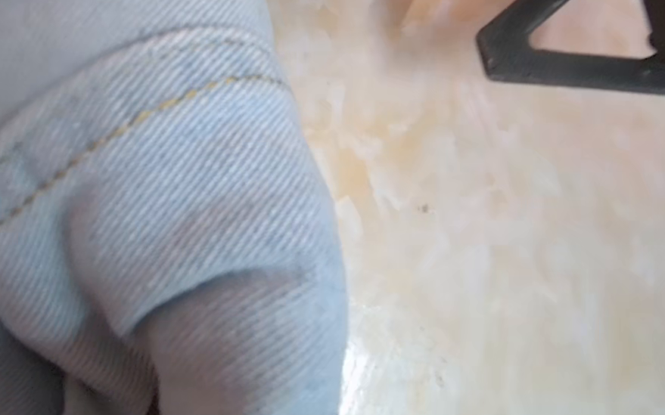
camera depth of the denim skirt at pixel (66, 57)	3.1in
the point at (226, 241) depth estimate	3.1in
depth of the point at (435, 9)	7.9in
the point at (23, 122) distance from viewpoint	3.2in
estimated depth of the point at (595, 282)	8.6in
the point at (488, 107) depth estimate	8.1in
